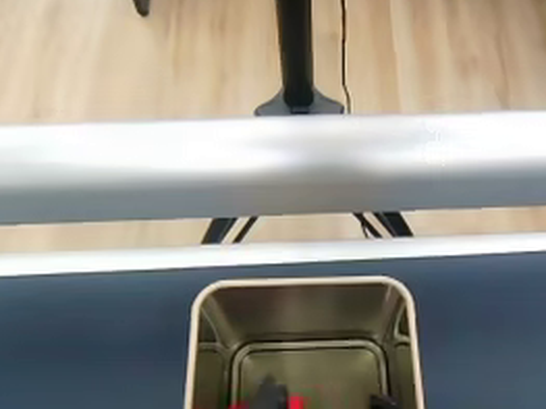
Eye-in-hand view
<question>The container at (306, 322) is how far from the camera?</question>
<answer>~194 mm</answer>
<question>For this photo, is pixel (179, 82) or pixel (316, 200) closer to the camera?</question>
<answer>pixel (316, 200)</answer>
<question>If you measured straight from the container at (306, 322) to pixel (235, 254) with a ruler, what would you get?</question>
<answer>~79 mm</answer>
